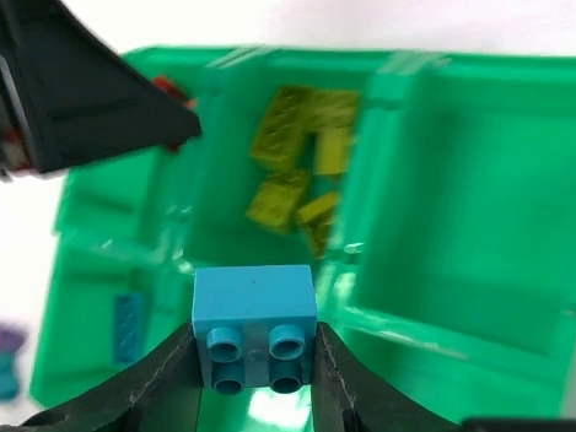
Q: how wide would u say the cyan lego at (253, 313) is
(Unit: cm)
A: Approx. 3.2 cm
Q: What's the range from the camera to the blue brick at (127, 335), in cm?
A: Approx. 42.5 cm
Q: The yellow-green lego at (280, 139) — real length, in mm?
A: Approx. 66 mm
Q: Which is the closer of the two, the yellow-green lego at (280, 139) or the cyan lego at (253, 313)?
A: The cyan lego
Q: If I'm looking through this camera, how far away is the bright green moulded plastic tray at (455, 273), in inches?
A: Approx. 12.6 in
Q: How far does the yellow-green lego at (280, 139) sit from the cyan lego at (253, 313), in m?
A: Approx. 0.253 m
